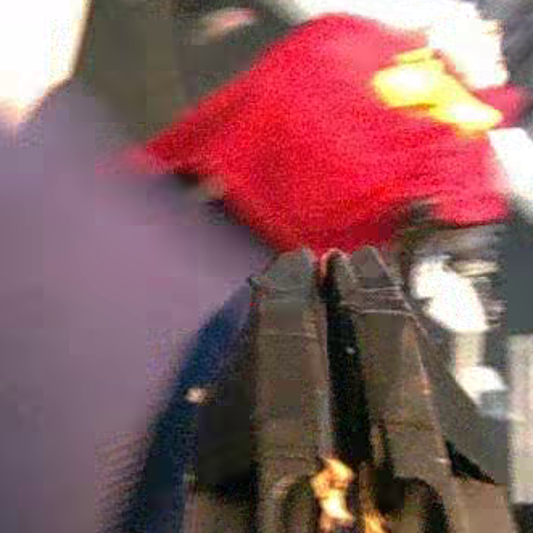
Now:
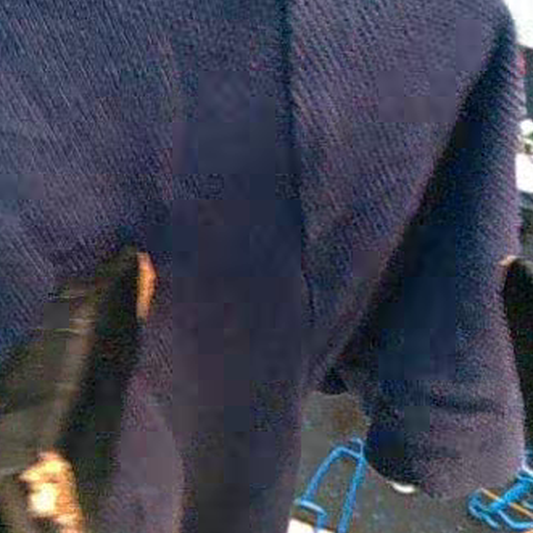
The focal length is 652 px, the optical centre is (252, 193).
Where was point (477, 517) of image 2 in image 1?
out of view
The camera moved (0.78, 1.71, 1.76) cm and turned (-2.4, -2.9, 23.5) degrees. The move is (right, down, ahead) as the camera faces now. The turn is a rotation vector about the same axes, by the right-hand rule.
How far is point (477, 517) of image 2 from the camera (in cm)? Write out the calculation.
In image 1: out of view, so can't triangulate
Depth ≈ 90.4 cm
